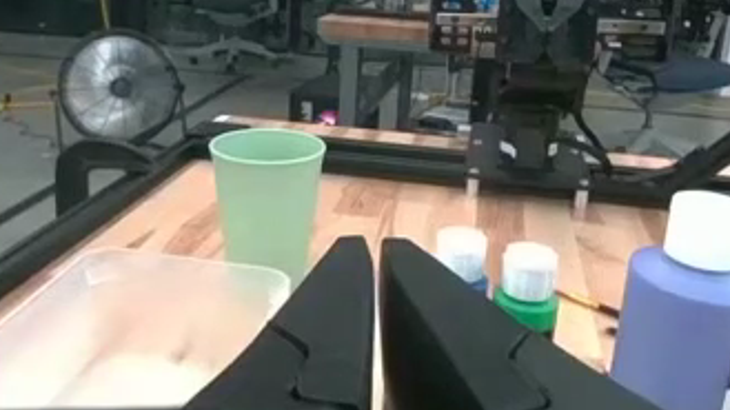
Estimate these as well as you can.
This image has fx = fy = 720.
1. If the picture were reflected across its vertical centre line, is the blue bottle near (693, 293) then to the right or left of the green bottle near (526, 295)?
left
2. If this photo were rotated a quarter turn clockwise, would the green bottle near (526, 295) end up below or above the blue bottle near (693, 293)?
above
